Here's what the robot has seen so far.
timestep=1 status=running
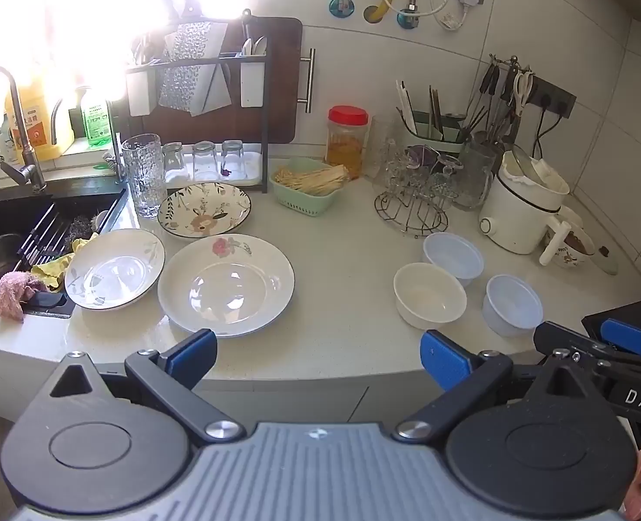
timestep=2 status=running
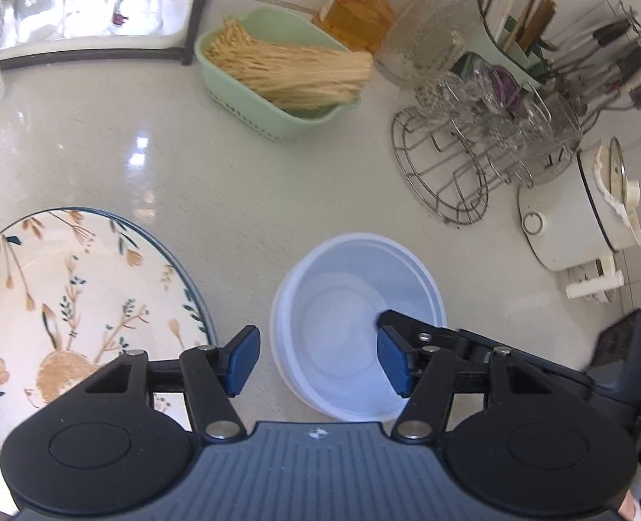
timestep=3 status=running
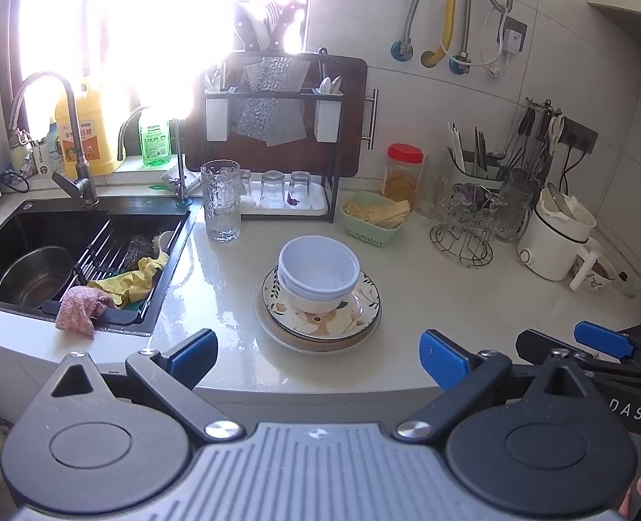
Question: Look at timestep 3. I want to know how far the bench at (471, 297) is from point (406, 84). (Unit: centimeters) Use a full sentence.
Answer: The Euclidean distance from the bench at (471, 297) to point (406, 84) measures 53.0 centimetres.

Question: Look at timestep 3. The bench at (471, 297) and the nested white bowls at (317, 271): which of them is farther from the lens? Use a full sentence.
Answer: When the bench at (471, 297) and the nested white bowls at (317, 271) are compared by camera distance, the farther is the bench.

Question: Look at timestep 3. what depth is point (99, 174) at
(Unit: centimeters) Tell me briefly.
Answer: Point (99, 174) has a depth from the camera of 75.8 centimetres.

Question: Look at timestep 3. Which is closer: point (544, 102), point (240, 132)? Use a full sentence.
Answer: From the camera's viewpoint, the closer of point (544, 102) and point (240, 132) is point (240, 132).

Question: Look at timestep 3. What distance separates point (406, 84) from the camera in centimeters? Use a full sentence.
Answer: From where the picture was taken, point (406, 84) is about 70.5 centimetres away.

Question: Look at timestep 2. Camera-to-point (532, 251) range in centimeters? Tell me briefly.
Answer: Point (532, 251) has a depth from the camera of 43.4 centimetres.

